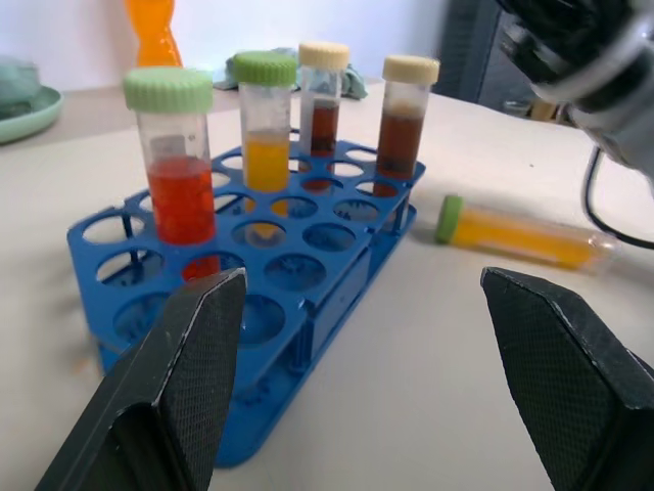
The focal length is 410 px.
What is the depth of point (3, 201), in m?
0.290
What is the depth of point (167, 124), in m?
0.158
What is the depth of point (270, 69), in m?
0.202
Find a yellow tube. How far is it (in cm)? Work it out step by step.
Location: (473, 227)
Endpoints: (440, 218), (611, 253)
Span in pixels = √((611 - 440)² + (253 - 218)²) = 175 px
Real span ≈ 11.5 cm
Depth = focal length · real span / span in pixels = 410 · 11.5 / 175 = 26.9 cm
